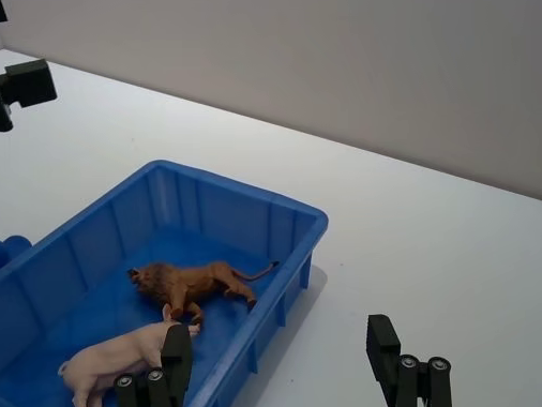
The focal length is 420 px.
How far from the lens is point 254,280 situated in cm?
35.8

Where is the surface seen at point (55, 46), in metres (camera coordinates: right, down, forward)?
(-0.392, -0.285, 0.771)

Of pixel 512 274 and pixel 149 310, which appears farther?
pixel 512 274

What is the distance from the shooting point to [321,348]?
12.65 inches

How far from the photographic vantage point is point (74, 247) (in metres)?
0.327

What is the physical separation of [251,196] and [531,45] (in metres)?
0.321

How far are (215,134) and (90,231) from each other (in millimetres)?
284

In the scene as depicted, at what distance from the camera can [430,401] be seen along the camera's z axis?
0.137 m

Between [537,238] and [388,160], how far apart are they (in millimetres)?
191

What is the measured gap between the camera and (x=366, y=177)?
512 mm

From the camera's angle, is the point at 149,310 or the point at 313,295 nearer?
the point at 149,310

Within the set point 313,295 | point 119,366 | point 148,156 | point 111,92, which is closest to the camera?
point 119,366

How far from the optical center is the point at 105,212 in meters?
0.348

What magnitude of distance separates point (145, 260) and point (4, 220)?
0.172 metres

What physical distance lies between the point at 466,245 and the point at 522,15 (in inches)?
9.06

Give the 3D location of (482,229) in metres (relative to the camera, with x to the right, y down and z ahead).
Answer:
(0.222, 0.028, 0.441)

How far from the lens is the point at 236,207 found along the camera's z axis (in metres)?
0.376

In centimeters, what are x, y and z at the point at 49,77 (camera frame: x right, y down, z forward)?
(-10.6, -6.0, 20.3)

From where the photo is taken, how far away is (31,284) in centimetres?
29.8

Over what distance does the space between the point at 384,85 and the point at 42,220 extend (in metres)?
0.417

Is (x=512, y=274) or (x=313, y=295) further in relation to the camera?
(x=512, y=274)

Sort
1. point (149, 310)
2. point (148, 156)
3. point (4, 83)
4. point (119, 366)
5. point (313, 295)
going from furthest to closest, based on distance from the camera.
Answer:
point (148, 156) → point (313, 295) → point (149, 310) → point (119, 366) → point (4, 83)

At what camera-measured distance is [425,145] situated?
0.532 metres
